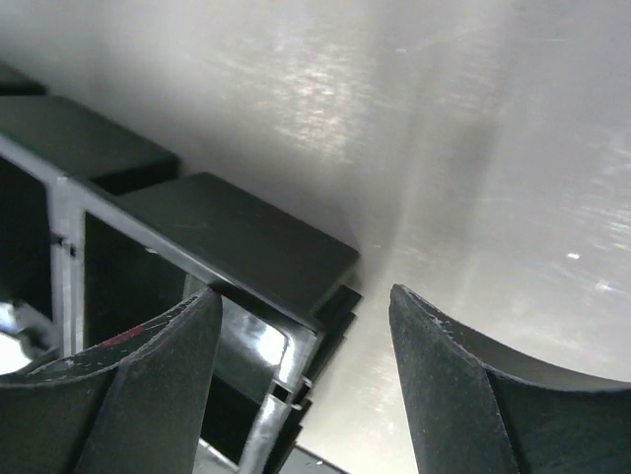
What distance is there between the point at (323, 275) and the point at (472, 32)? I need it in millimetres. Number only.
113
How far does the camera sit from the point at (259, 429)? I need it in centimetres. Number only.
17.1
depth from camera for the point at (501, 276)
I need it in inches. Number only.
6.7
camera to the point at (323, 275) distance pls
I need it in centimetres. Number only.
17.1
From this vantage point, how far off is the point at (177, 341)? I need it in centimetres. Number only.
9.7
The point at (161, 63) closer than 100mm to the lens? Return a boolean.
false
